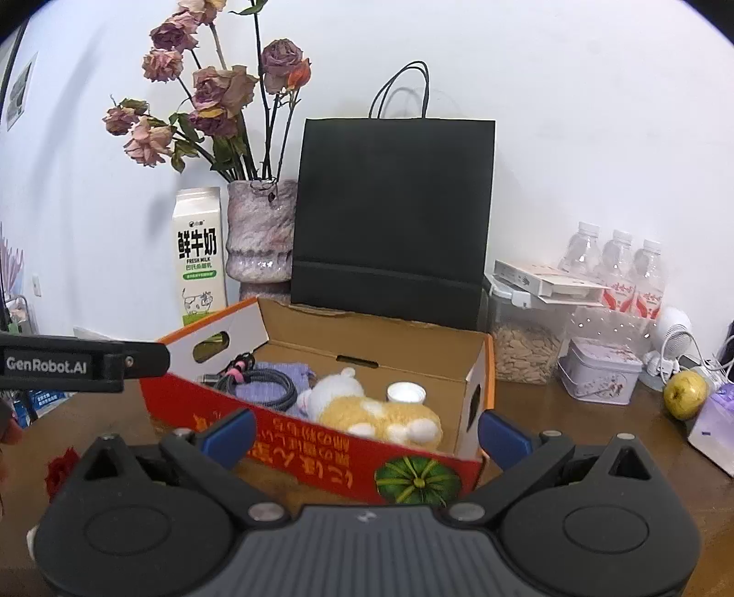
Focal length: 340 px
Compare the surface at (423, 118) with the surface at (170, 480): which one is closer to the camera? surface at (170, 480)
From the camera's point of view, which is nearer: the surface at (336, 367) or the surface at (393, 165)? surface at (393, 165)
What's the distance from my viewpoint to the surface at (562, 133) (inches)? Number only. 15.3
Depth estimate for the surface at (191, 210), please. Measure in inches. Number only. 16.4
